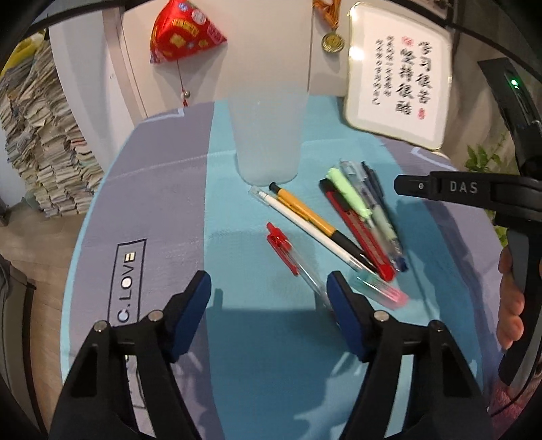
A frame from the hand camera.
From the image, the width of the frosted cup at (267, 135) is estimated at 6.4 centimetres.
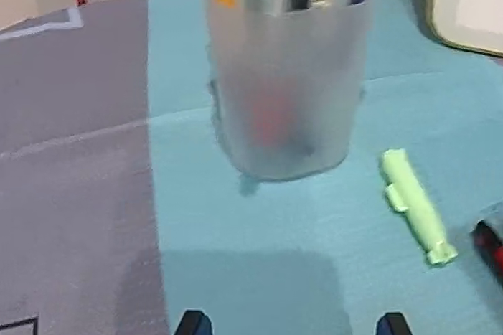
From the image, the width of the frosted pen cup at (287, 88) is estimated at 6.6 centimetres.
